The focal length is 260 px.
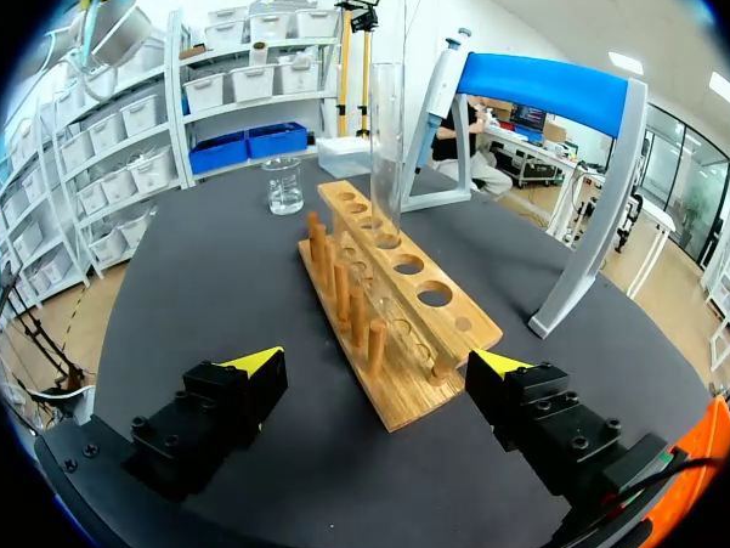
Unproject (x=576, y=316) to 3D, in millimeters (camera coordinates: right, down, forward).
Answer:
(250, 55, 226)

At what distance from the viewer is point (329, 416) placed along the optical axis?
16.9 cm

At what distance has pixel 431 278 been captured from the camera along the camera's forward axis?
0.517ft

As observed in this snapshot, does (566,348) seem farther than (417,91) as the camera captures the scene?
No

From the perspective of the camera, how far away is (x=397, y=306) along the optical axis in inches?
9.16

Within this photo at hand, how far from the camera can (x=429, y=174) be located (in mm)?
555

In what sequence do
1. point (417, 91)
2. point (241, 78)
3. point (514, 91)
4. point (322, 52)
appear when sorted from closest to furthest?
point (514, 91) → point (241, 78) → point (322, 52) → point (417, 91)

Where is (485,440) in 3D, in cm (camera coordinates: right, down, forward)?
(8.7, 12.5, 14.5)

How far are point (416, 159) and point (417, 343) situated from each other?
26.8cm

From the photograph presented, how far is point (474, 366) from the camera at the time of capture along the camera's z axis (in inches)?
3.79

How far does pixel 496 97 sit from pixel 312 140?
1780 millimetres

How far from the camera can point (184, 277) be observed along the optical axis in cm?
28.3

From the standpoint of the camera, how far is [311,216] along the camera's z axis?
24.4cm

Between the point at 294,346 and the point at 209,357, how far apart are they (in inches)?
3.39

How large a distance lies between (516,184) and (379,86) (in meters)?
3.331

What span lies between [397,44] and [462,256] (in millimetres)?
2603

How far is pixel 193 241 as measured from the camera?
1.147 ft

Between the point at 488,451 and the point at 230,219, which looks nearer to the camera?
the point at 488,451

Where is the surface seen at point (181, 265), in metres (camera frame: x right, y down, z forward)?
(-0.266, -0.009, 0.302)

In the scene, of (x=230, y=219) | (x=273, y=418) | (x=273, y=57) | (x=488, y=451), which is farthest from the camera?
(x=273, y=57)

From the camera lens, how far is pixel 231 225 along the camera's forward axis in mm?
383

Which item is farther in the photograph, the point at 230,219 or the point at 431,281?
the point at 230,219

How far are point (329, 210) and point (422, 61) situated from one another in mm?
2654
